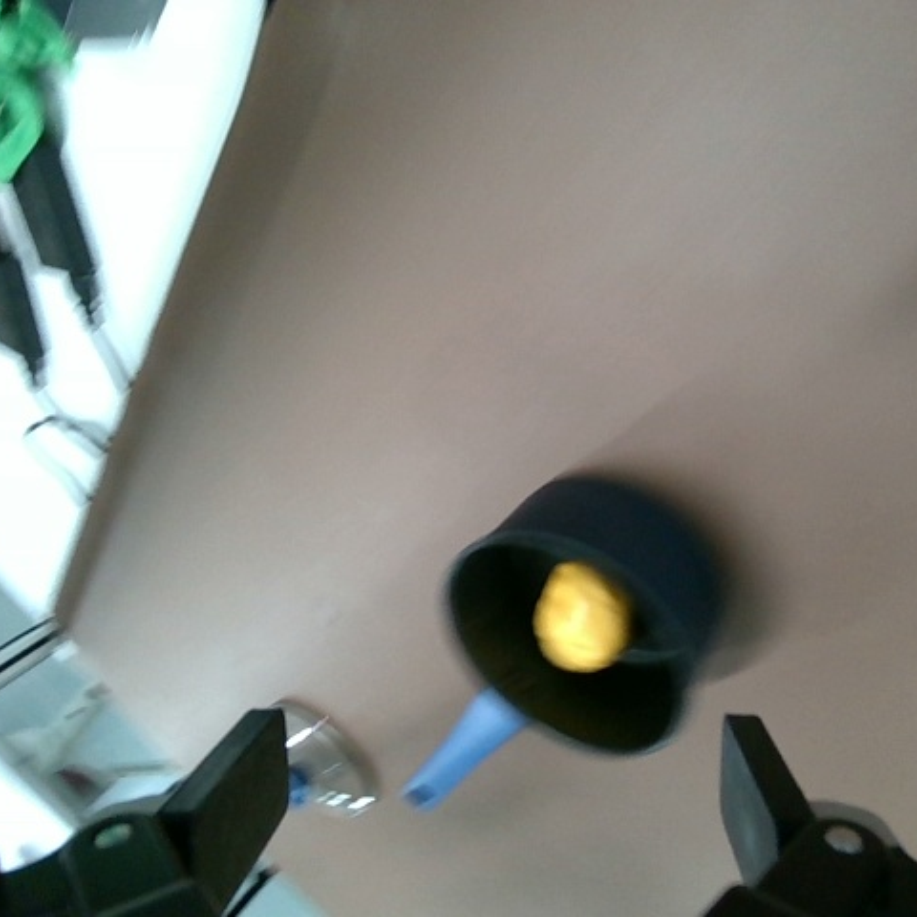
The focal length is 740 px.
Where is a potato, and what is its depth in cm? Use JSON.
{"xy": [581, 616], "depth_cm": 45.8}
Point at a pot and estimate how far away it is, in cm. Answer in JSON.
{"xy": [661, 574], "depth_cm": 41.7}
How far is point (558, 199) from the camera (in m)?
0.404
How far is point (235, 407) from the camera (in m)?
0.643
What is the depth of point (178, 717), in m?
1.079
